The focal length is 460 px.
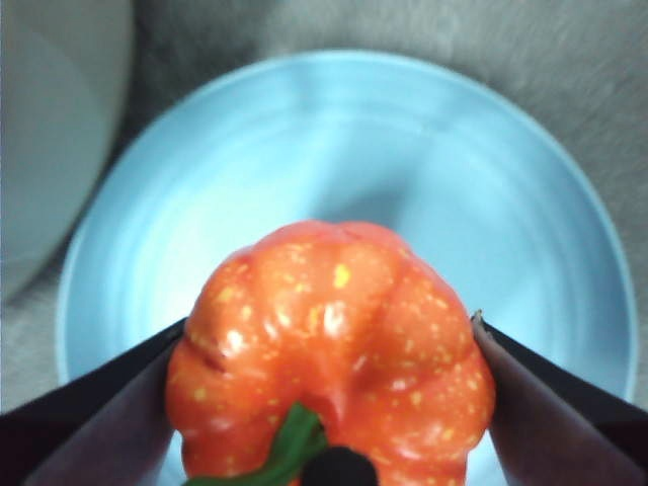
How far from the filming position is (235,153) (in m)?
0.18

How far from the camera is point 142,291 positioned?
185mm

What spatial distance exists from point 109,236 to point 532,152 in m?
0.16

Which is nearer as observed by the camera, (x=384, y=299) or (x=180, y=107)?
(x=384, y=299)

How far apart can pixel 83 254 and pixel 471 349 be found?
0.462ft

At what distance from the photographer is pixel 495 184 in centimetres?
17.5

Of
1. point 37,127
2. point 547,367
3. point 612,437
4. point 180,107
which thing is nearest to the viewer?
point 612,437

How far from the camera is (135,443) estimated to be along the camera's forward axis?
96mm

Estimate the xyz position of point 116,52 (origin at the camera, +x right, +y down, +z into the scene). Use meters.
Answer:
(-0.073, -0.064, 0.156)

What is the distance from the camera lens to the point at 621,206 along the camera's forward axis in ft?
0.60

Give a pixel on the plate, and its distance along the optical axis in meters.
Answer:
[486,182], 0.176 meters

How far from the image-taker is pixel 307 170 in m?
0.18

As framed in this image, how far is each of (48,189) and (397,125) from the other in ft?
0.40

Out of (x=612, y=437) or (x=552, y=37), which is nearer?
(x=612, y=437)

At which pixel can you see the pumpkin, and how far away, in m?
[329,354], 0.087 m

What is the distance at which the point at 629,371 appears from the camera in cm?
15.7

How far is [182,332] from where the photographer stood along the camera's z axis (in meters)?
0.12

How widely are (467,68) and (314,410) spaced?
0.501 ft

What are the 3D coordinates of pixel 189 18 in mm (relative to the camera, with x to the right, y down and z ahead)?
(-59, -93, 190)
